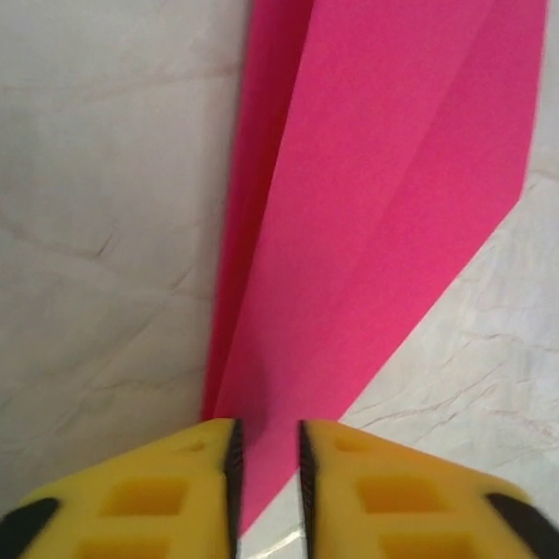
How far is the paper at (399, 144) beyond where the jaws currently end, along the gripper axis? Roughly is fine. 4 cm
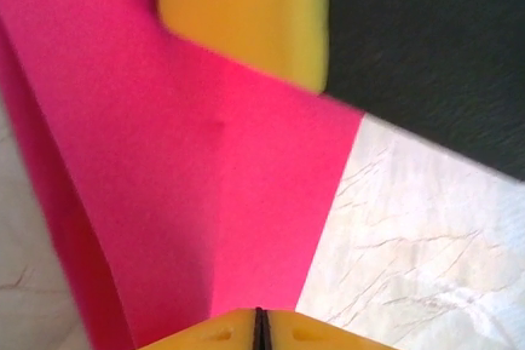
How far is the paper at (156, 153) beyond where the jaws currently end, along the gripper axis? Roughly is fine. 2 cm
